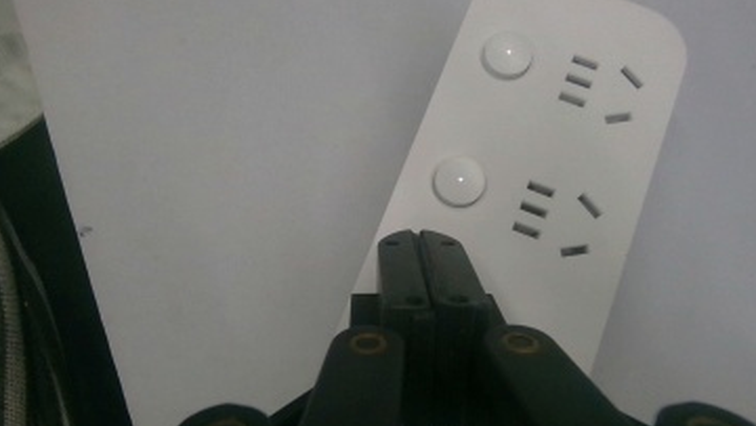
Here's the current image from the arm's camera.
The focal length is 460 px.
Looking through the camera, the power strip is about 13 cm away.
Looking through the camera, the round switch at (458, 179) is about 13 cm away.
